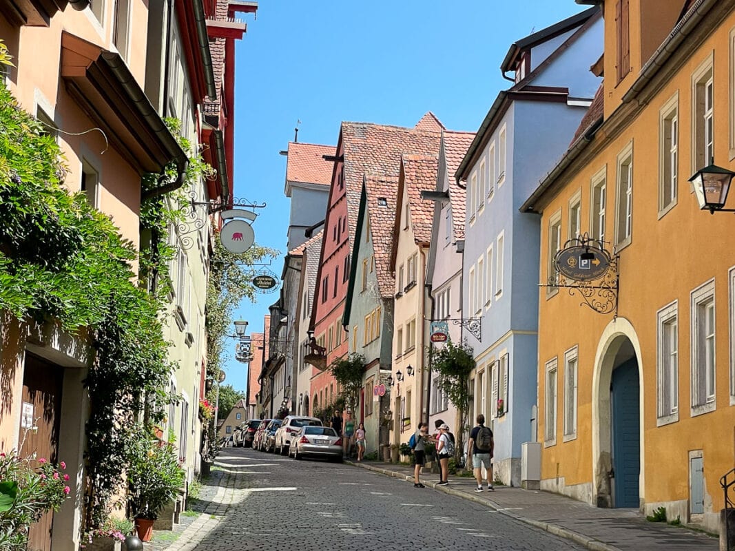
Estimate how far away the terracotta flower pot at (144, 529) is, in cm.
1421.1
